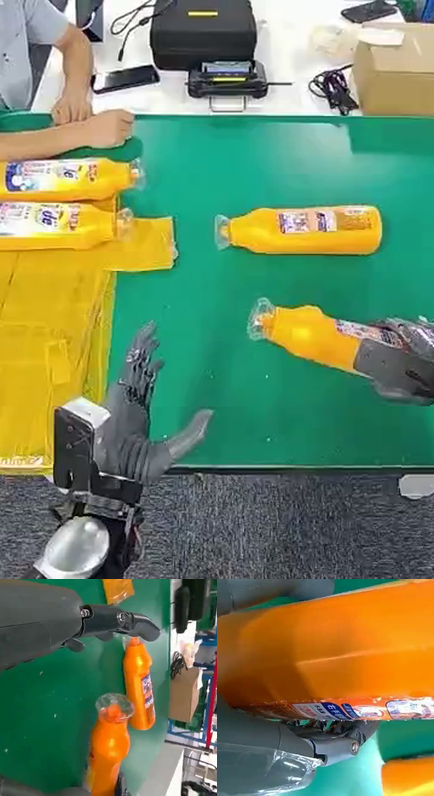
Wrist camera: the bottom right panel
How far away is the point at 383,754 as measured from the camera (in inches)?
11.54

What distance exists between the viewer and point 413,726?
239mm

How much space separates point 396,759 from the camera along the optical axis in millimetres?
296

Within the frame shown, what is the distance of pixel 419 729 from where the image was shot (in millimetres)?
242

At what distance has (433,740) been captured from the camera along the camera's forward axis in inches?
10.00
